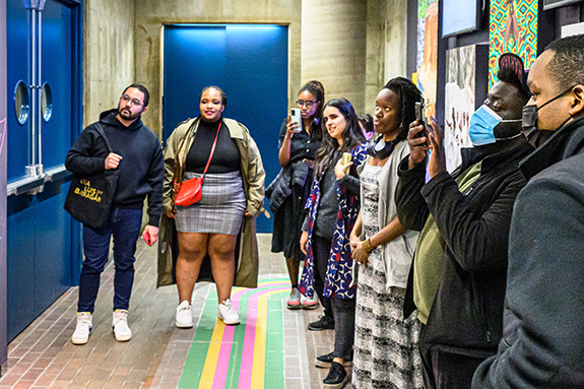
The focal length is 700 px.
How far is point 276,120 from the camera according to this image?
9.49 metres

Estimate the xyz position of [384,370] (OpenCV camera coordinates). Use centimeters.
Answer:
(43, 81, 338)

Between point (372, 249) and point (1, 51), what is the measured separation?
8.25 feet

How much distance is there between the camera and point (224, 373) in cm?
438

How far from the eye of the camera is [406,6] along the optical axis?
7.37 meters

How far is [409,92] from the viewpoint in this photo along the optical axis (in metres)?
3.17

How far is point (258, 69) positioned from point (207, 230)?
4.73 metres

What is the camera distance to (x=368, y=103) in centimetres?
874

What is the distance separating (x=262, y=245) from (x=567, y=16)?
570cm

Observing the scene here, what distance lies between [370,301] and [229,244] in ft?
6.33

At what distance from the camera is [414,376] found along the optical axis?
3370mm

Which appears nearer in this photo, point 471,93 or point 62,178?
point 471,93

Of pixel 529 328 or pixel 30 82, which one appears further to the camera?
pixel 30 82

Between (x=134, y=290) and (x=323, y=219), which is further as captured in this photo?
(x=134, y=290)

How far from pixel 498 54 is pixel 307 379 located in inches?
88.8

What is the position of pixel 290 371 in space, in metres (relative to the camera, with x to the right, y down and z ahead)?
(-0.01, 1.07, 4.44)

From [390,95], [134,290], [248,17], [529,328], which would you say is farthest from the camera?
[248,17]

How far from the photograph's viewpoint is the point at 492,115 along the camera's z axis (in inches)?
89.4

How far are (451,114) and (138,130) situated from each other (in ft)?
7.56

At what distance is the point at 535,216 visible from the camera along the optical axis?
1380 mm

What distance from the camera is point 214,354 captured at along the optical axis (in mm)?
4692

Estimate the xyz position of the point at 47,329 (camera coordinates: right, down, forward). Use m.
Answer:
(-1.79, 0.97, 5.20)

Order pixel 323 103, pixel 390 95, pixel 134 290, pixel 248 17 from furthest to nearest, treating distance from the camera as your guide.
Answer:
pixel 248 17, pixel 134 290, pixel 323 103, pixel 390 95
